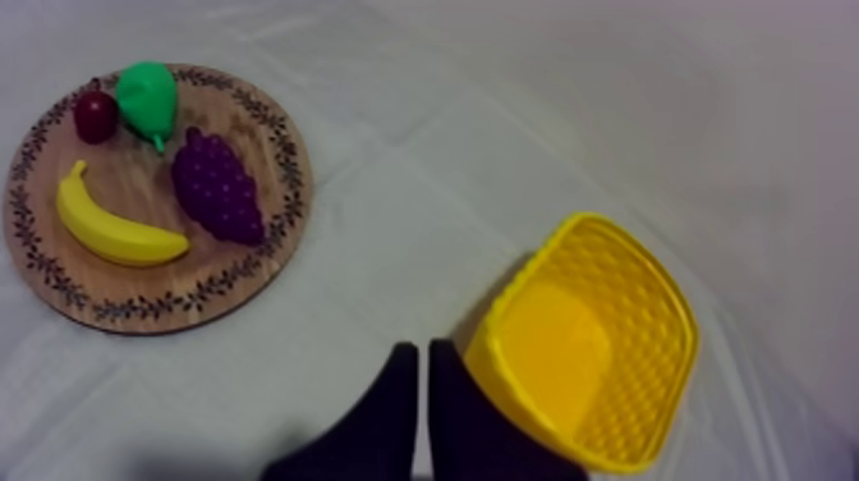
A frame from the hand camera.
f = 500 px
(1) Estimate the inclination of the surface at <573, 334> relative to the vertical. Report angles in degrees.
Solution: 88°
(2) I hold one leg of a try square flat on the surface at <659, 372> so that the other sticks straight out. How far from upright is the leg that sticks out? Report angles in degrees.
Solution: 72°
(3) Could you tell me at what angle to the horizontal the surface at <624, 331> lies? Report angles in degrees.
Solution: 74°
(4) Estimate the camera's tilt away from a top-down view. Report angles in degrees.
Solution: 37°
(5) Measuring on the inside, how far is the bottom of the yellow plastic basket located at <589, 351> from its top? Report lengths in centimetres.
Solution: 10.4 cm
